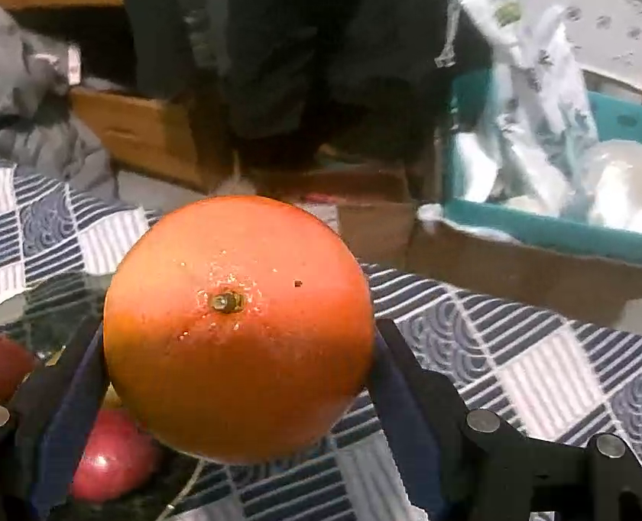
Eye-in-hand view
* **estimated depth of pixel column 452, row 136:** 54.9 cm.
* **3D distance between pixel column 452, row 136 and pixel column 515, row 212:** 13.1 cm.
* **pixel column 312, row 398 z distance from camera:** 10.0 cm.
* **pixel column 231, row 164 distance from lens:** 98.1 cm.
* **pixel column 126, row 489 depth value:** 25.2 cm.
* **depth at pixel column 328, row 415:** 10.5 cm.
* **est. distance pixel column 126, row 489 to pixel column 253, row 252:** 23.3 cm.
* **which farther pixel column 515, row 212 or pixel column 253, row 252:** Pixel column 515, row 212.
